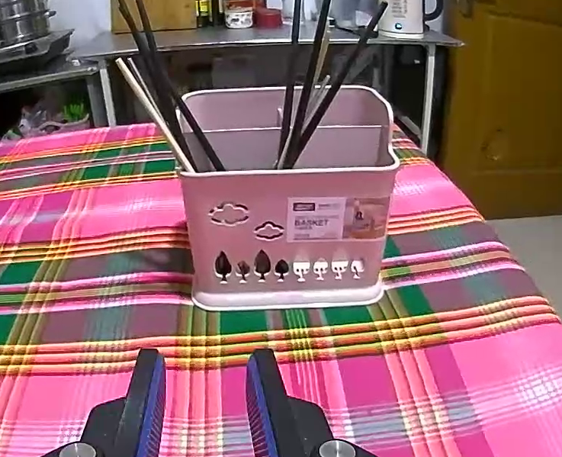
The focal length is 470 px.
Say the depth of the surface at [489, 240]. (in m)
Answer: Looks like 0.420 m.
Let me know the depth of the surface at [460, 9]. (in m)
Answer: It's 1.372 m away.
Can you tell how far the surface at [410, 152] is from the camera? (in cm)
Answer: It's about 60.4 cm away.
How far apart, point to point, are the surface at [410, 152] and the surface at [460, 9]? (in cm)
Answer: Approximately 108.6 cm.
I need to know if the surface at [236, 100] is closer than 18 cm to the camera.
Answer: No.
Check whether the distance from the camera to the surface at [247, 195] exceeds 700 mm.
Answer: No.
